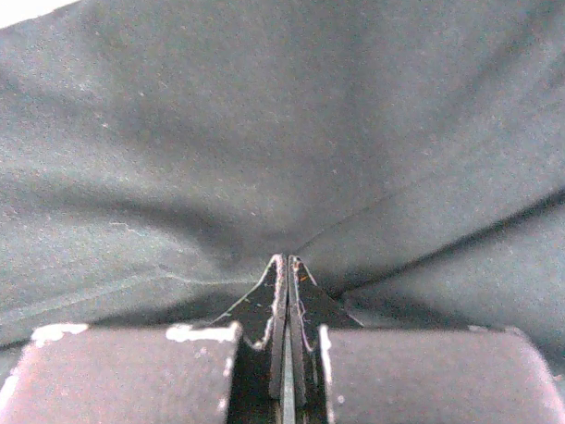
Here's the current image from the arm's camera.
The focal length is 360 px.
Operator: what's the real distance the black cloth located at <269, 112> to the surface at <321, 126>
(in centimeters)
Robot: 2.2 cm
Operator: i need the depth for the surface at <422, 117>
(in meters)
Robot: I'd say 0.146 m.
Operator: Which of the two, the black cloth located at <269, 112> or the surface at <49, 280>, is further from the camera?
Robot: The surface at <49, 280> sits farther back.
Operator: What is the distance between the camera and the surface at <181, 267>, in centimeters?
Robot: Depth: 18.2 cm.
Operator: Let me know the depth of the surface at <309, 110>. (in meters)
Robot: Maybe 0.150 m.
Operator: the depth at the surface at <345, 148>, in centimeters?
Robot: It's 15.4 cm away.
